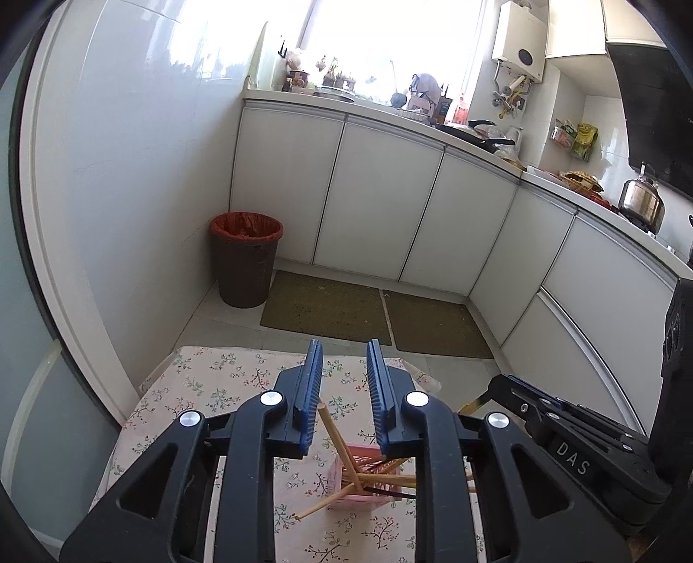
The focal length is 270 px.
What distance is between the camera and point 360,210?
1.048 metres

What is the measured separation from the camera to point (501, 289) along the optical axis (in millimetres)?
1036

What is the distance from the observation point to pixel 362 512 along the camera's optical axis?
27.4cm

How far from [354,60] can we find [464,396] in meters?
1.792

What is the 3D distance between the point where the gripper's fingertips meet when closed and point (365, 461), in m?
0.259

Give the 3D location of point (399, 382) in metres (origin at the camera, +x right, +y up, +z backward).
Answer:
(0.019, -0.036, -0.089)

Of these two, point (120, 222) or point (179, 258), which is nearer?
point (120, 222)

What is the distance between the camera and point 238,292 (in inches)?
36.43

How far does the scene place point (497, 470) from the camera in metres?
0.046

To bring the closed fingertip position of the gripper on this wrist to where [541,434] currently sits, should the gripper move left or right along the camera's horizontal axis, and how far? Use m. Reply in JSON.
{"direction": "right", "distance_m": 0.086}

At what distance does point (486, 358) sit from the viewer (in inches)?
40.62

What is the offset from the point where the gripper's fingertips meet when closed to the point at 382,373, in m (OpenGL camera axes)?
(0.013, 0.002, 0.039)

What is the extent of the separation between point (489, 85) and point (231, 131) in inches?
58.94

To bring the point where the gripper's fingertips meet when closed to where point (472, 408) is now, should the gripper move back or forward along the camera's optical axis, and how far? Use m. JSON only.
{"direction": "forward", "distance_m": 0.026}

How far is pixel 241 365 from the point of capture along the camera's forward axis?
44.4cm

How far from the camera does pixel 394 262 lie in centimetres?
118.9

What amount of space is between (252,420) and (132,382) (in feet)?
2.194

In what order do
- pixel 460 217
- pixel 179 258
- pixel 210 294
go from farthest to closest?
pixel 460 217
pixel 210 294
pixel 179 258

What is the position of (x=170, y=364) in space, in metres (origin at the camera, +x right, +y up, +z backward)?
(-0.352, -0.162, -0.430)

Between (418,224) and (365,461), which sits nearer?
(365,461)

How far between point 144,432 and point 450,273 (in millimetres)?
1281

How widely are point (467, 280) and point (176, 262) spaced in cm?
125.2

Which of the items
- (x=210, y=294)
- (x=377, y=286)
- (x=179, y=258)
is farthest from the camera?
(x=377, y=286)

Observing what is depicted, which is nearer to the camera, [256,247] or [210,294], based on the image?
[256,247]

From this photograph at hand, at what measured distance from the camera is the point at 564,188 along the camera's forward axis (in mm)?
676

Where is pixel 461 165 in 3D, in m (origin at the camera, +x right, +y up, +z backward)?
(0.468, 0.476, -0.941)

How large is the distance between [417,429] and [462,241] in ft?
3.924
